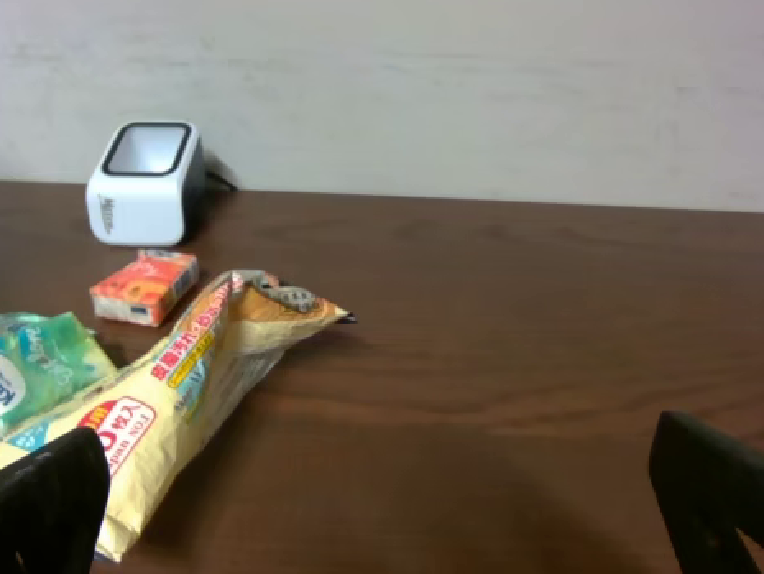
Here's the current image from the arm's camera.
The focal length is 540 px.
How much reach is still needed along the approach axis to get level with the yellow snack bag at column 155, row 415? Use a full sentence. For the fingertips to be even with the yellow snack bag at column 155, row 415, the arm must advance 11.3 cm.
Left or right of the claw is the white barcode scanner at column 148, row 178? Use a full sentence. With the gripper as reference, the white barcode scanner at column 148, row 178 sits to the left.
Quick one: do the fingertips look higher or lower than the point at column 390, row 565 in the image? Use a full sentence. The fingertips are higher in the image.
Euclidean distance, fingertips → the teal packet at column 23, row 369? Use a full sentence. Right now, the teal packet at column 23, row 369 is 26.9 cm from the gripper tips.
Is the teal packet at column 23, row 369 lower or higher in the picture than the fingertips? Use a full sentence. The teal packet at column 23, row 369 is higher in the picture.
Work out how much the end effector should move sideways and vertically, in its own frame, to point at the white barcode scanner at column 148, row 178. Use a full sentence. In gripper coordinates, pointing the fingers straight at the white barcode scanner at column 148, row 178 calls for a shift of 19.9 cm left and 4.7 cm down.
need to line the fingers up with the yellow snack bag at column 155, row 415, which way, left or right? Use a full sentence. The lateral correction needed for the yellow snack bag at column 155, row 415 is to the left.
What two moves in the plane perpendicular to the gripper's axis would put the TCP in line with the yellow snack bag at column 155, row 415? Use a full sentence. The sideways and vertical offset from the gripper's axis to the yellow snack bag at column 155, row 415 is 9.4 cm left and 8.1 cm down.
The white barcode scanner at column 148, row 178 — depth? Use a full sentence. The white barcode scanner at column 148, row 178 has a depth from the camera of 47.5 cm.
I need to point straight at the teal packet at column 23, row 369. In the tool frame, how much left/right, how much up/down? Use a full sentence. Aligning the claw with the teal packet at column 23, row 369 in the gripper's own frame takes 18.8 cm left and 9.4 cm down.
